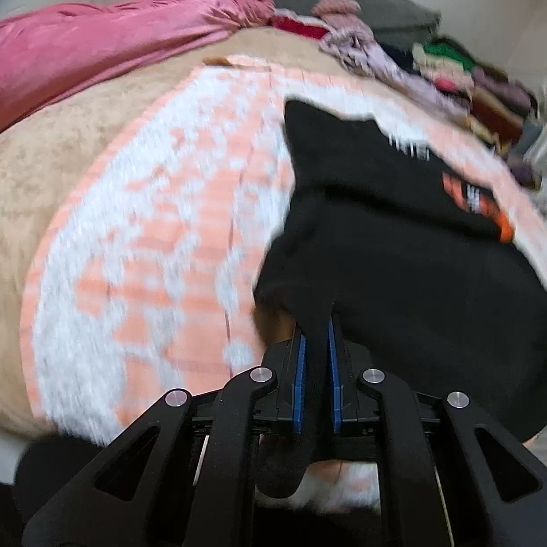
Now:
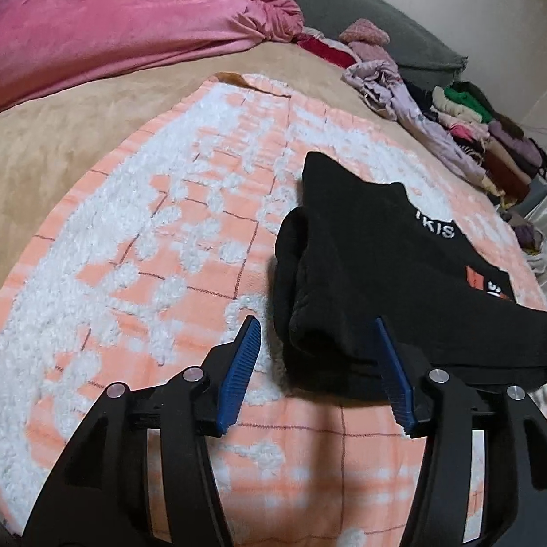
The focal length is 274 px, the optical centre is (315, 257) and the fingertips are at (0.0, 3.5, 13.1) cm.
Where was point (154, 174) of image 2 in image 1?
[172, 127]
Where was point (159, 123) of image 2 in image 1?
[166, 98]
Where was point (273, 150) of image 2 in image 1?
[260, 105]
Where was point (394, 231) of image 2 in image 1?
[368, 157]
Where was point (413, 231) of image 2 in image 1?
[387, 155]
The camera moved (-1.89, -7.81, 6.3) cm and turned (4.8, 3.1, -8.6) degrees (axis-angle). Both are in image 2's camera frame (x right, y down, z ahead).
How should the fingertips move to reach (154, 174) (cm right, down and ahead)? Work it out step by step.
Same point in image 1: (172, 127)
Lens distortion: too large to triangulate
Depth ≈ 19.2 cm
Right of the camera ≈ -13.5 cm
Down from the camera ≈ -6.9 cm
Offset = (right, down, depth) − fingertips = (-13.5, -6.9, 19.2) − (0.0, 3.5, 13.1) = (-13.5, -10.4, 6.1) cm
Would closing now pinch that exact spot? no
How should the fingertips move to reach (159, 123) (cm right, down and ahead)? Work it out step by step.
Same point in image 1: (166, 98)
Lens distortion: too large to triangulate
Depth ≈ 23.3 cm
Right of the camera ≈ -16.8 cm
Down from the camera ≈ -14.3 cm
Offset = (right, down, depth) − fingertips = (-16.8, -14.3, 23.3) − (0.0, 3.5, 13.1) = (-16.8, -17.8, 10.2) cm
Would closing now pinch that exact spot? no
